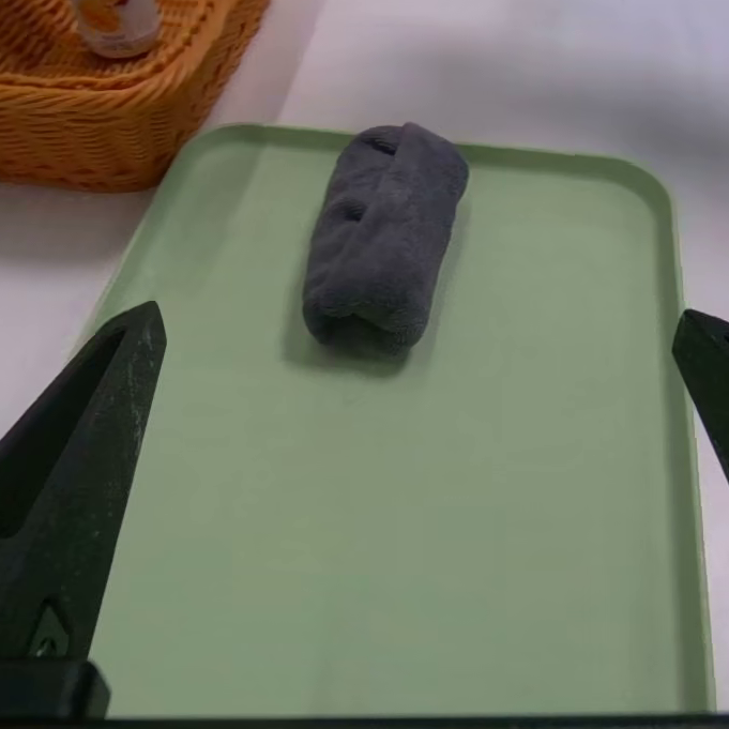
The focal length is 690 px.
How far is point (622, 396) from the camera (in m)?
0.30
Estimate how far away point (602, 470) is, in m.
0.28
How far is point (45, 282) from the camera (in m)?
0.36
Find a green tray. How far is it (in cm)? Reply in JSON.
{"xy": [409, 548], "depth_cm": 26.5}
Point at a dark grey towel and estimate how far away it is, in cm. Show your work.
Position in the image: (395, 190)
Edges: (350, 348), (413, 124)
Apparent size = √((413 - 350)² + (348 - 124)²) = 233 px
Physical size ≈ 11.2 cm
Distance = focal length · physical size / apparent size = 690 · 11.2 / 233 = 33.2 cm
